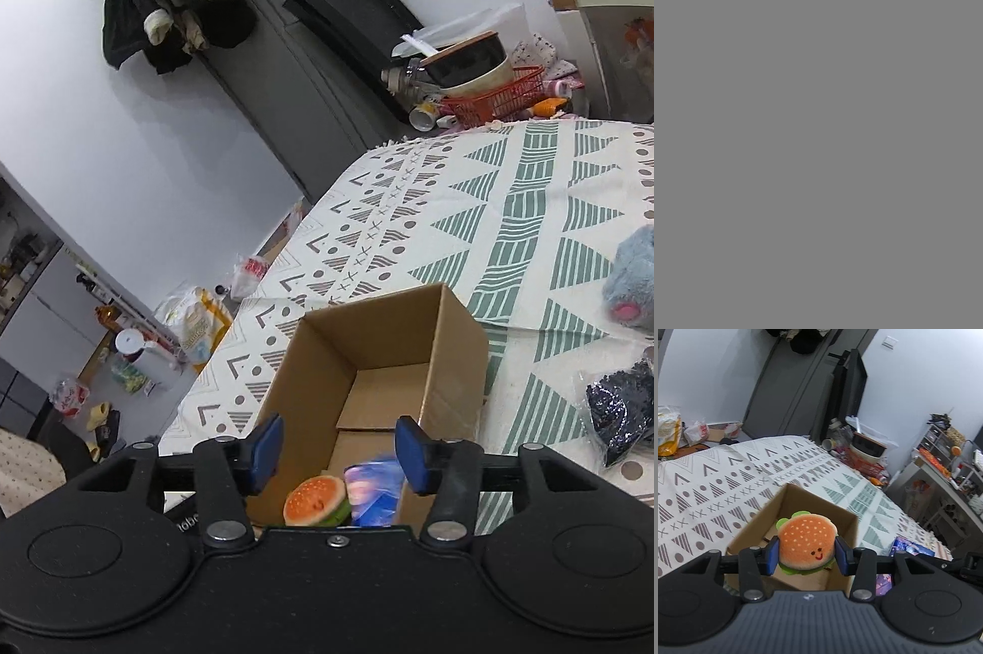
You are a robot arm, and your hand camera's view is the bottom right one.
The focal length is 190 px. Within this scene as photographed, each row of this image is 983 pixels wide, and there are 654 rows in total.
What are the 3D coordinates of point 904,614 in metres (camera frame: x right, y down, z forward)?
(0.028, 0.039, 0.046)

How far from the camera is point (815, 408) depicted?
4.120 ft

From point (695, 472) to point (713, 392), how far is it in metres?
1.12

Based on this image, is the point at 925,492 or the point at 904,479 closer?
the point at 904,479

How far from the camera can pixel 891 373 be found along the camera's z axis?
3.084 feet

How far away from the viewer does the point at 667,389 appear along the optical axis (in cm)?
73.2

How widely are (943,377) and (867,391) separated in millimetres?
528

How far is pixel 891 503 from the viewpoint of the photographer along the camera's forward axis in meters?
0.70

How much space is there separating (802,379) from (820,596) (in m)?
1.47

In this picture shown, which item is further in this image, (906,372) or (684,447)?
(684,447)

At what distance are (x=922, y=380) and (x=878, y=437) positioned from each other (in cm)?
52.3

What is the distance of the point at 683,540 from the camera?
9.45 inches

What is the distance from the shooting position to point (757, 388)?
1.41 m

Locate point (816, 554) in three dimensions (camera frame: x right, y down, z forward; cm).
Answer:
(-0.3, 4.3, 12.4)

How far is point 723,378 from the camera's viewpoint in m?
1.07

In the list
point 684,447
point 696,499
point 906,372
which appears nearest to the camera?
point 696,499

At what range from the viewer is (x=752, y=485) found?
0.42 m

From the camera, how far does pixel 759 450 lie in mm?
565

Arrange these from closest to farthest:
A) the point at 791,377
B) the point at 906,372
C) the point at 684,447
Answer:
1. the point at 906,372
2. the point at 684,447
3. the point at 791,377

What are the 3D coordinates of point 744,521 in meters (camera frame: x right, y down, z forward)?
(-0.150, 0.059, 0.344)

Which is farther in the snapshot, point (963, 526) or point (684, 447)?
point (684, 447)

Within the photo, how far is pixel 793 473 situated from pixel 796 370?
110.7cm

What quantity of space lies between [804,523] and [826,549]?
0.03m
